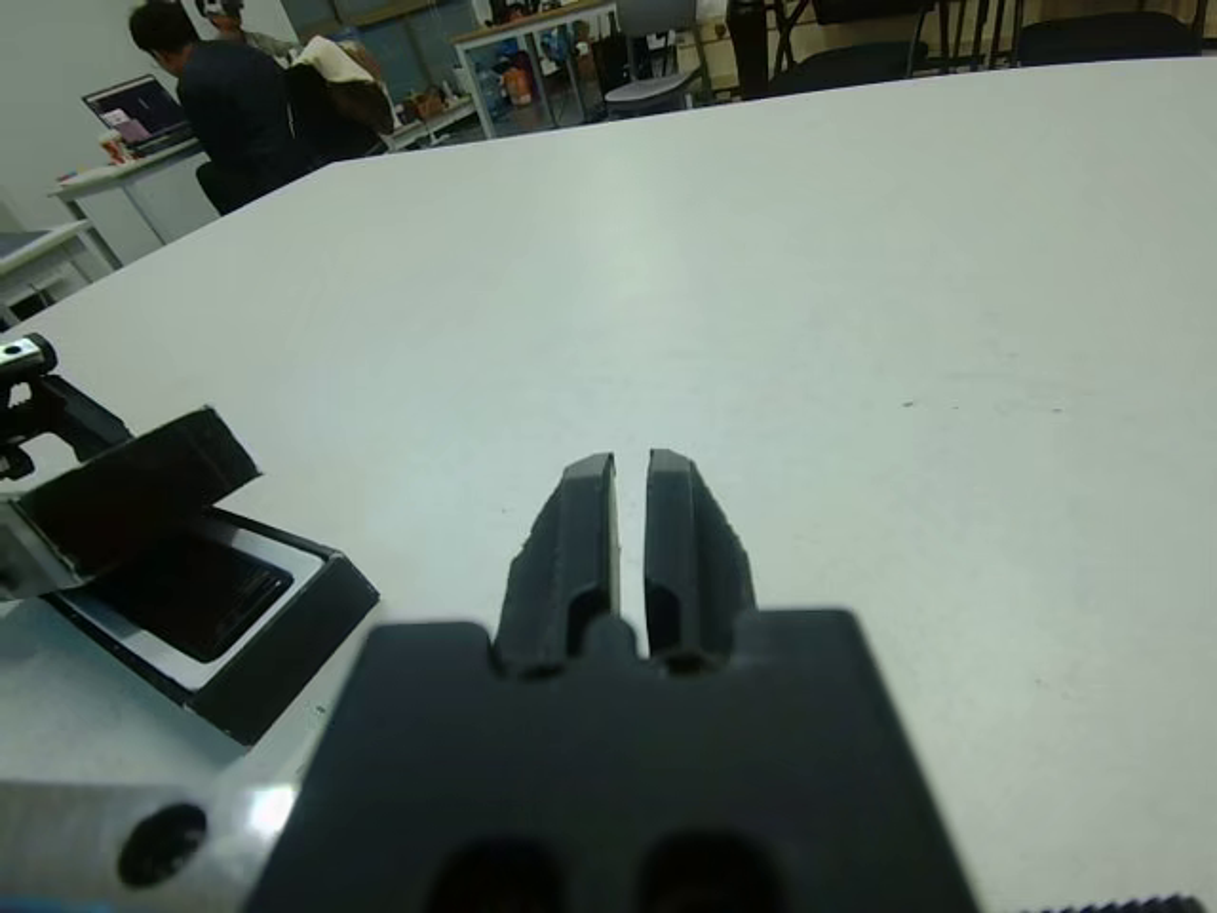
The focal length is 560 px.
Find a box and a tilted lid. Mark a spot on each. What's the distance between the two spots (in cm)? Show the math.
Box: at (288, 657), depth ≈ 15.3 cm
Tilted lid: at (132, 487), depth ≈ 16.0 cm
Offset across the image ≈ 6.8 cm
Depth offset = 16.0 − 15.3 = 0.7 cm
Distance = √(offset across the image² + depth offset²) = √(6.8² + 0.7²) = 6.8 cm
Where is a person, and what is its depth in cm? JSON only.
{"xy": [225, 99], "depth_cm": 193.3}
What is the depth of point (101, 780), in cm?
15.1
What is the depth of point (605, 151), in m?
0.518
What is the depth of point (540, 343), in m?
0.279
